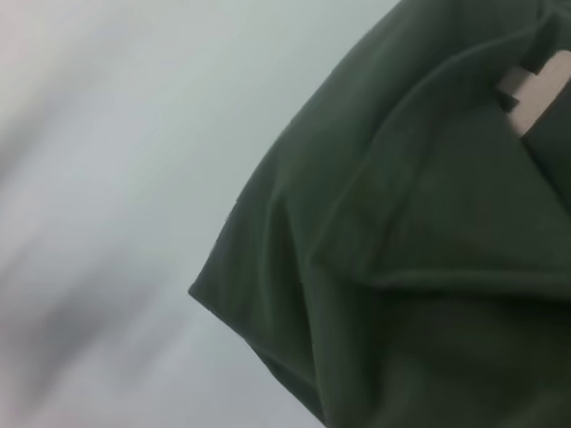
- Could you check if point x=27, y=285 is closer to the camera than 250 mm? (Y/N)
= N.
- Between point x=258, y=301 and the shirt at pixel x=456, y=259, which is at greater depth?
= point x=258, y=301
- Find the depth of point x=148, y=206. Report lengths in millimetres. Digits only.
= 436
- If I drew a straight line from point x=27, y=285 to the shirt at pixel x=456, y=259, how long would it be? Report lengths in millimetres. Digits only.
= 280
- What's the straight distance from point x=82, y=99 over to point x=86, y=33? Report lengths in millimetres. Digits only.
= 62
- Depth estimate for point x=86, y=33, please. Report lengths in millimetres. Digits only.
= 546
